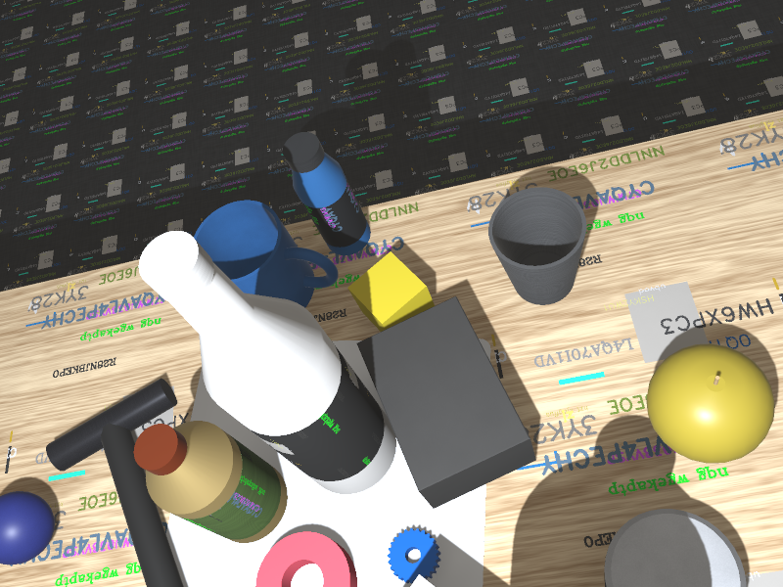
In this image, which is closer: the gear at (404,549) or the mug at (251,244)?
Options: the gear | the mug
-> the gear
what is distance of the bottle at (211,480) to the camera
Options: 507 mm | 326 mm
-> 507 mm
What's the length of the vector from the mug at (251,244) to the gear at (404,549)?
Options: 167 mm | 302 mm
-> 302 mm
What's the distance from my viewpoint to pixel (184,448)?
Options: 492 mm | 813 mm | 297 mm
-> 492 mm
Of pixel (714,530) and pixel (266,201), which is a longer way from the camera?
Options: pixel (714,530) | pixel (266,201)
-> pixel (266,201)
